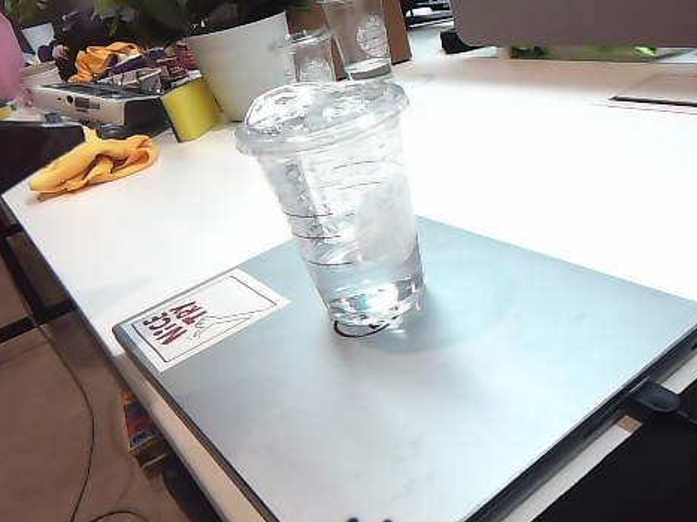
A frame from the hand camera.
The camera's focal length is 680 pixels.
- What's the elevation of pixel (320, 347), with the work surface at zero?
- around 2.2cm
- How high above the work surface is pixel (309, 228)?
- around 8.9cm
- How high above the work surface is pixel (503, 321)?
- around 2.2cm
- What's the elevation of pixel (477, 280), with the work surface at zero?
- around 2.3cm
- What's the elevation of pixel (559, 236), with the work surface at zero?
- around 0.0cm
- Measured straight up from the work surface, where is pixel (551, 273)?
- around 2.2cm
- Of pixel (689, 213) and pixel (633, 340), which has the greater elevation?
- pixel (633, 340)
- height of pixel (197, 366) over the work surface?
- around 2.2cm
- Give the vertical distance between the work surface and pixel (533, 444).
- around 2.2cm
